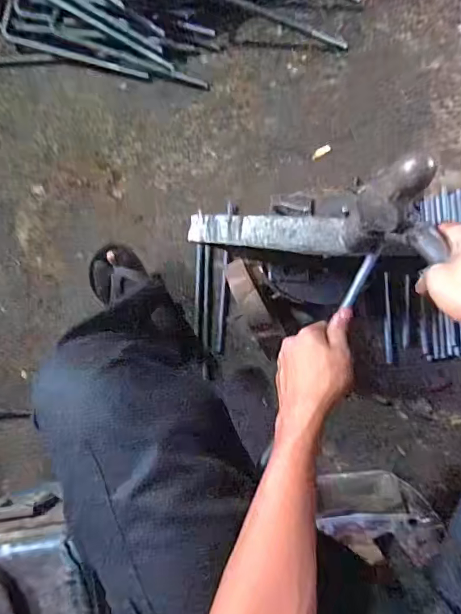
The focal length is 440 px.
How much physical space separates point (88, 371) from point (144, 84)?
30.85 inches

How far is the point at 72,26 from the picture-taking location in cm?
97.4

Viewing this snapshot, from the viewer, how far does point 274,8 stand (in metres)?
0.944

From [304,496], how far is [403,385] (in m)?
0.522

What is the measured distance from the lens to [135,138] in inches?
38.12

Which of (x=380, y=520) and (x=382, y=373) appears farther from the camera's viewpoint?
(x=382, y=373)

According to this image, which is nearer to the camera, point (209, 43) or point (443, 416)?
point (443, 416)

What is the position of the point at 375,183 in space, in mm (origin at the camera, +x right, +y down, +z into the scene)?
(136, -116, 414)

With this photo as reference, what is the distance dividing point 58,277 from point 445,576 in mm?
840

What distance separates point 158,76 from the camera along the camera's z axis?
0.960 metres

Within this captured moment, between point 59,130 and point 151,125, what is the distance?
0.727ft

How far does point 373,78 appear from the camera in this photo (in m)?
0.922

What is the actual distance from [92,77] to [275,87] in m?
0.410

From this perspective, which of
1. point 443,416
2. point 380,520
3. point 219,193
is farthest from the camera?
point 219,193

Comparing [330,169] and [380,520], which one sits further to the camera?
[330,169]

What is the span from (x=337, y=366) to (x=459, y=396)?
1.662ft

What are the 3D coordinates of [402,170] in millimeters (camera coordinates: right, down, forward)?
(148, -118, 382)

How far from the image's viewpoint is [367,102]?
0.916 metres

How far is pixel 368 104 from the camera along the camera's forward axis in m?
0.915

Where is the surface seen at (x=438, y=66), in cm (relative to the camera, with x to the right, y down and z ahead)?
(42.3, -49.1, 90.1)

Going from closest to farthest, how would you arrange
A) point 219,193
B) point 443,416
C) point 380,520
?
point 380,520
point 443,416
point 219,193

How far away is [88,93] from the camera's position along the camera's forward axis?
0.997 meters

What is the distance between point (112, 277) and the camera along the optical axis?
2.664 feet
